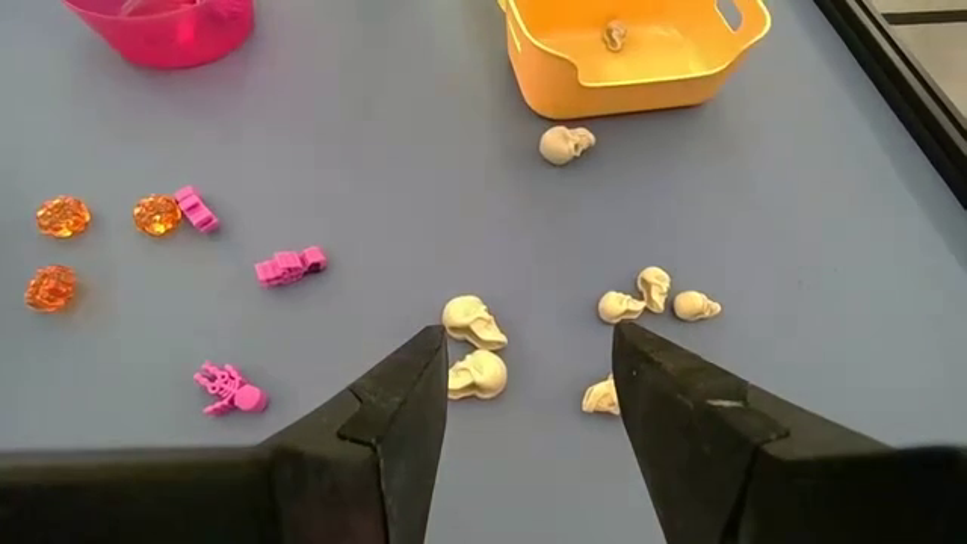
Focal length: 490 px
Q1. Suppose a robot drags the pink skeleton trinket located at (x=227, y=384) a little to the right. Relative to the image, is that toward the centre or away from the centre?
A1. toward the centre

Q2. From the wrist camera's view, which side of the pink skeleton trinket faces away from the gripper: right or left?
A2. left

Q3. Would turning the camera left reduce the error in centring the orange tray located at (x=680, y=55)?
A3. no

